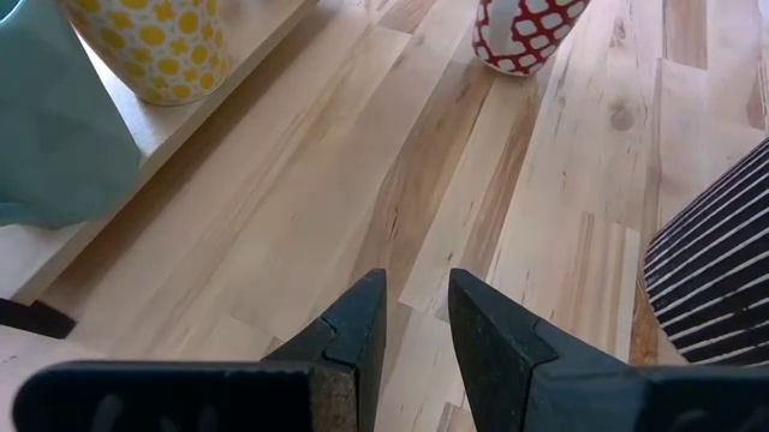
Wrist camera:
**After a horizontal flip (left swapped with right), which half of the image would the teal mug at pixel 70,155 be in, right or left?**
right

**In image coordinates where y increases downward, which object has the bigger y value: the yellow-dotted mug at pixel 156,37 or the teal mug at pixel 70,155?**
the teal mug

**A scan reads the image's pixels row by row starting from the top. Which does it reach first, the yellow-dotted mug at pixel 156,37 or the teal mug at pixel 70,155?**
the yellow-dotted mug

